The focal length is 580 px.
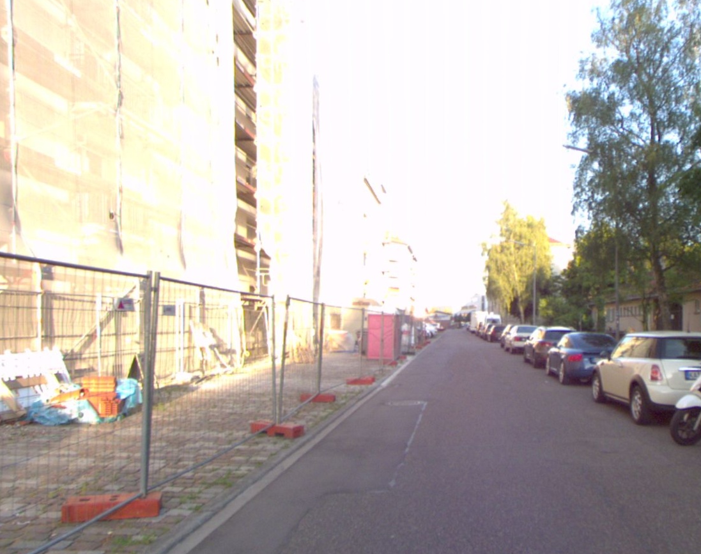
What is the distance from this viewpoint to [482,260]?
73.9 m

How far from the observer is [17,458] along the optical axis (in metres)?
7.86

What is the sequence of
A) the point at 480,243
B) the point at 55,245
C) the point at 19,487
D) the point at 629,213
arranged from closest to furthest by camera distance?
the point at 19,487, the point at 55,245, the point at 629,213, the point at 480,243

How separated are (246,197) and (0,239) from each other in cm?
1165

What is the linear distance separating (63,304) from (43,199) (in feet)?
11.4

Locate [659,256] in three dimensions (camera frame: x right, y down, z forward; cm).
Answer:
(1328, -93, 2308)

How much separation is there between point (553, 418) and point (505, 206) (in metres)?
63.5

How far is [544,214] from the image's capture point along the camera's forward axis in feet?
241

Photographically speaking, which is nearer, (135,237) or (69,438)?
(69,438)

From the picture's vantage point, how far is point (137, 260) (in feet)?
57.4

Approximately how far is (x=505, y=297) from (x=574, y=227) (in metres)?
43.7

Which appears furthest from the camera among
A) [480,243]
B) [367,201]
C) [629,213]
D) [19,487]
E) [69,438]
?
[480,243]

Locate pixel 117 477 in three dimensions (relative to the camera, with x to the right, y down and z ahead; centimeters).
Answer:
(-246, 224, 679)

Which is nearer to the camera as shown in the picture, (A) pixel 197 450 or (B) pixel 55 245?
(A) pixel 197 450

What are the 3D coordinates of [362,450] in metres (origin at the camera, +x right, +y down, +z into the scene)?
(0.22, 2.35, 7.74)

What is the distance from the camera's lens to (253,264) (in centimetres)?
2638

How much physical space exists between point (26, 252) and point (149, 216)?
2759 mm

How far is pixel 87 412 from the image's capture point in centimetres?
934

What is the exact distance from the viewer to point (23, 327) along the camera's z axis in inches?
521

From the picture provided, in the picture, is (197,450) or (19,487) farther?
(197,450)

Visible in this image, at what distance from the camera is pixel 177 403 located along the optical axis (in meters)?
12.4

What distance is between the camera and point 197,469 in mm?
7126

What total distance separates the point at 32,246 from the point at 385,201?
5863 cm
